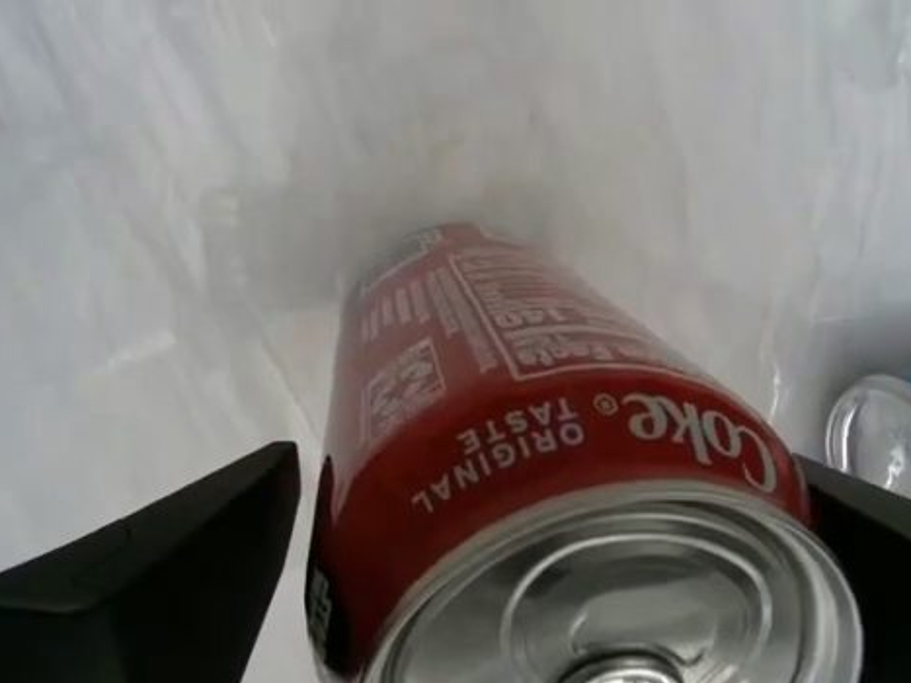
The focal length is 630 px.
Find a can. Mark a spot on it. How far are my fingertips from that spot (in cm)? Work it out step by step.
Where the fingertips would meet: pixel (512, 467), depth: about 11.0 cm
Can: pixel (568, 555), depth: about 6.6 cm
Forward = object depth - fingertip depth = 6.6 - 11.0 = -4.4 cm
Right of the fingertips: about 0.2 cm
Down from the fingertips: about 0.2 cm
Total distance = sqrt(forward^2 + right^2 + down^2) = sqrt((-4.4)^2 + 0.2^2 + 0.2^2) = 4.4 cm
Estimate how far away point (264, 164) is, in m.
0.158
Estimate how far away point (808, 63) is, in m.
0.167
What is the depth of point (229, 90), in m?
0.151
